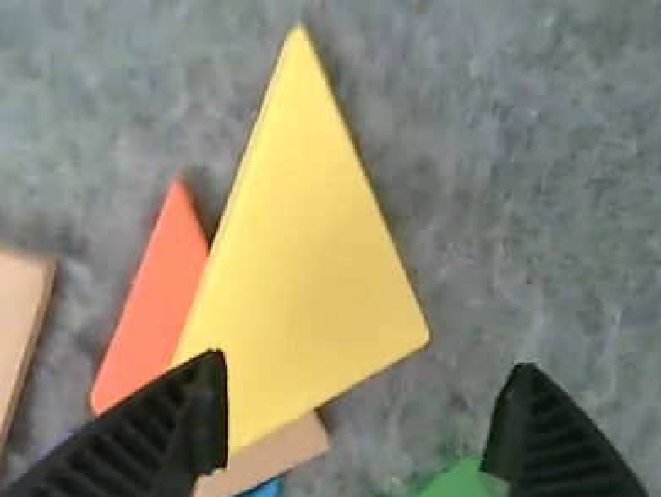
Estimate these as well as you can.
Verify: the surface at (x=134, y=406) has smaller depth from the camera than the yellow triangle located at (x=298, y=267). yes
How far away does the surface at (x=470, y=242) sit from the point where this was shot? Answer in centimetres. 16.6 centimetres
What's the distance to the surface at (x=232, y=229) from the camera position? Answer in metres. 0.144 metres
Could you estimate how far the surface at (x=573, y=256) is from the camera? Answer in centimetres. 16.9 centimetres
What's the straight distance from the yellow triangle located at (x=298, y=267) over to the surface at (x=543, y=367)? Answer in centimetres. 6.2 centimetres
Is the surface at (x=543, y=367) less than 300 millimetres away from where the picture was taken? yes
